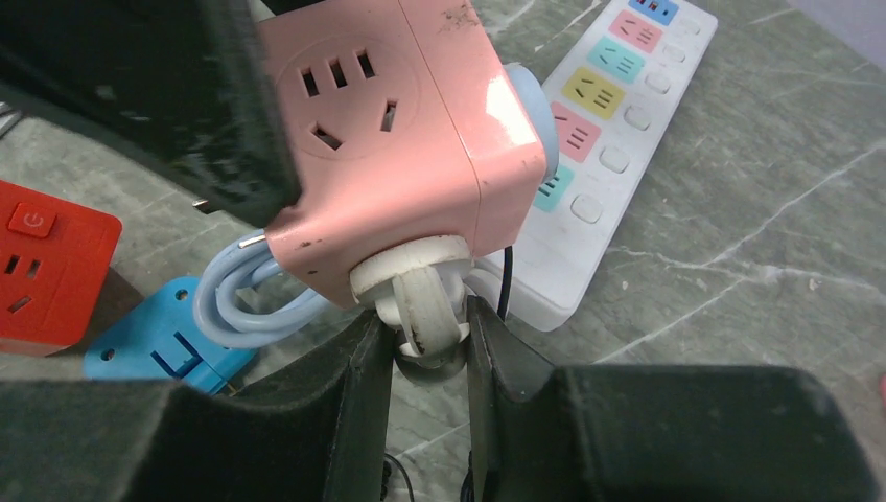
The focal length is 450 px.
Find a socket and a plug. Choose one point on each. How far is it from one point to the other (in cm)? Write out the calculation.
Socket: at (588, 89), depth ≈ 27.9 cm
Plug: at (60, 235), depth ≈ 18.7 cm
Difference across the image ≈ 26.5 cm
Depth difference = 27.9 − 18.7 = 9.2 cm
Straight-line distance = √(difference across the image² + depth difference²) = √(26.5² + 9.2²) = 28.1 cm
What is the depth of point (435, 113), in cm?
9.4
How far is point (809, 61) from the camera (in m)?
0.397
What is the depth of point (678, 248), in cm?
30.2
